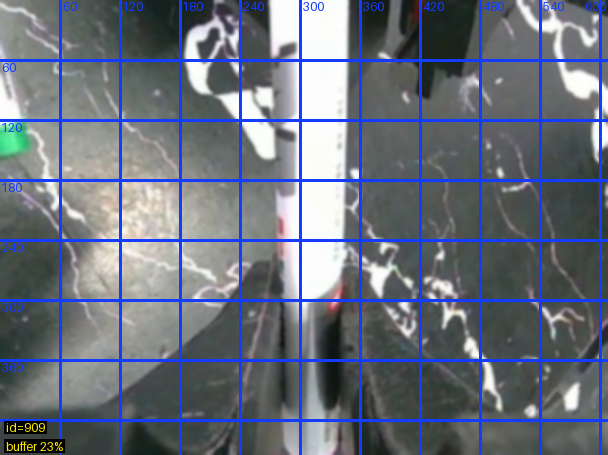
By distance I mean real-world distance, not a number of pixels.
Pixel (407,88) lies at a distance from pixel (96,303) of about 4.2 inches.
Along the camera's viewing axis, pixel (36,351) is 7.7 inches out.
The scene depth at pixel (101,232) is 7.9 inches.
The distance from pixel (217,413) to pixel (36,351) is 5.2 inches.
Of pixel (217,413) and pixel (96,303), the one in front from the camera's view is pixel (217,413).
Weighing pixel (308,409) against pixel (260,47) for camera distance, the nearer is pixel (308,409).
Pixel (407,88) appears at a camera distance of 6.0 inches.
